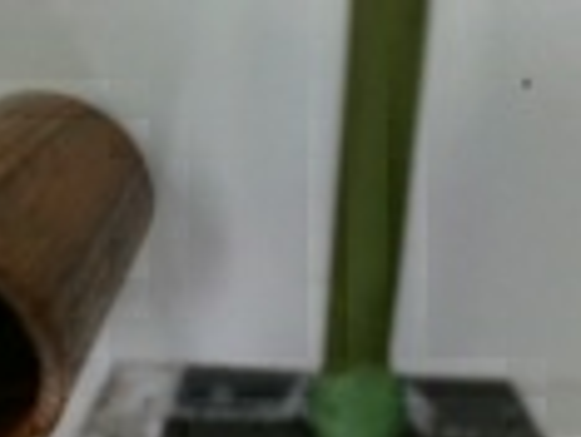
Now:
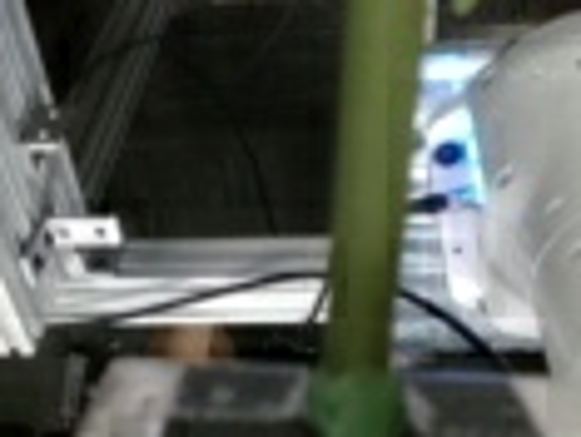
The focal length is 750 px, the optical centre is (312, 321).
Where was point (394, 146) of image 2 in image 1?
moved
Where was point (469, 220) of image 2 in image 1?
out of view
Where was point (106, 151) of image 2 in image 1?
out of view
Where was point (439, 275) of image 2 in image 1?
out of view
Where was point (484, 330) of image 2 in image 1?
out of view
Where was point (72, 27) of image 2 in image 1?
out of view
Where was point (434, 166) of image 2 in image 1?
out of view
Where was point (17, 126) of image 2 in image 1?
out of view
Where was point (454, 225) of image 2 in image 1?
out of view
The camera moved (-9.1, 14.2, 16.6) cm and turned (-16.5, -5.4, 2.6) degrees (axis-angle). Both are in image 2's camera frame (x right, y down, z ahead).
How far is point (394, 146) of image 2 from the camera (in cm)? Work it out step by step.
Same point in image 1: it moved, so can't triangulate
Estimated depth: about 6.5 cm
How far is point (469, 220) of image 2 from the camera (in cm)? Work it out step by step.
Same point in image 1: out of view, so can't triangulate
Estimated depth: about 47.5 cm
